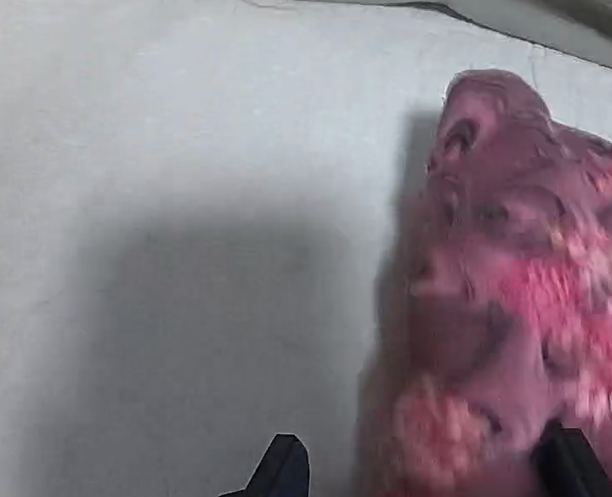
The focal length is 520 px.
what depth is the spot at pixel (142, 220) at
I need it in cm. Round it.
20 cm

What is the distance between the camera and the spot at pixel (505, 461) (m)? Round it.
0.09 m

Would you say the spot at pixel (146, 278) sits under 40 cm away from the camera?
yes

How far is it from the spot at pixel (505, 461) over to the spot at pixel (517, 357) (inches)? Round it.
1 in

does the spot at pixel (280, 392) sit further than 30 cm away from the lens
no

